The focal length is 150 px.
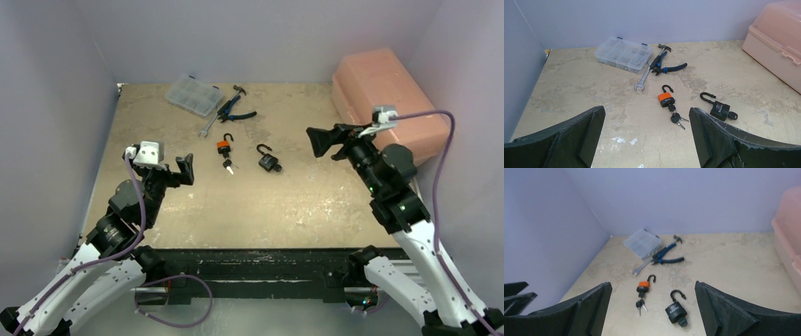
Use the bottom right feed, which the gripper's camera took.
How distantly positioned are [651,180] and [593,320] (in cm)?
63.2

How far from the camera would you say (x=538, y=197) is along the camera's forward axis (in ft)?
2.26

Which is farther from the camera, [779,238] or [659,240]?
[659,240]

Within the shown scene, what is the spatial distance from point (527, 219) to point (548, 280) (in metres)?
0.29

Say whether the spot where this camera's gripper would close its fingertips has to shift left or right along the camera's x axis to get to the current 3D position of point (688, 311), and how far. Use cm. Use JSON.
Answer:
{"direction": "right", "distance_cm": 10.9}

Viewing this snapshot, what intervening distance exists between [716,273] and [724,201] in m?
0.27

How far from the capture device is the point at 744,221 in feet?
1.96

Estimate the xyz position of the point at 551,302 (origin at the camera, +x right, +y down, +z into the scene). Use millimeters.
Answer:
(-513, 238, 745)

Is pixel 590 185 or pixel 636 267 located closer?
pixel 636 267

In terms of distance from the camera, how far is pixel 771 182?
469 millimetres

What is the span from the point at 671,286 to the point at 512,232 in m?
0.68

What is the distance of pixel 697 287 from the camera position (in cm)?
14.1

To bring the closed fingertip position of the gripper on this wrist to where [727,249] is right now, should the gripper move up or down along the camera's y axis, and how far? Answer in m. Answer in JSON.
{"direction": "up", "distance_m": 0.047}

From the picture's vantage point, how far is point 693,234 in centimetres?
73.7

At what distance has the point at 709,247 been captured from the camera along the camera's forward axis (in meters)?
0.64

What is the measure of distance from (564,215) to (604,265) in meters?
0.33

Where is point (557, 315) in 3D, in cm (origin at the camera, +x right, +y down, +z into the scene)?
(-4.3, 2.7, 6.5)

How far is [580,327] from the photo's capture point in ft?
0.28

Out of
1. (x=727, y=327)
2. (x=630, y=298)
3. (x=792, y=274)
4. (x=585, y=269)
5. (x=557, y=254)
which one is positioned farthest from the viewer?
(x=585, y=269)

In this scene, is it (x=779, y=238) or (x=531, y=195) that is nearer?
(x=779, y=238)

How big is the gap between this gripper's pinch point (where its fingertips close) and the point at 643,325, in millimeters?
419

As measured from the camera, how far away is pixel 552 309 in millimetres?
76

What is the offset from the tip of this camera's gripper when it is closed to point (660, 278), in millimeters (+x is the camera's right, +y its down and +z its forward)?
(24, 72, 471)

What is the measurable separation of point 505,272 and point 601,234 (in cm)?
49.7

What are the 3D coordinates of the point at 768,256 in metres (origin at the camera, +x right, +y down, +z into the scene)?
(0.384, 0.010, 0.510)

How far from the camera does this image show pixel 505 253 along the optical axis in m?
0.60

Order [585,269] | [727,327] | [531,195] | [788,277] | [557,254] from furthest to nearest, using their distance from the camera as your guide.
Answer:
1. [585,269]
2. [557,254]
3. [531,195]
4. [788,277]
5. [727,327]
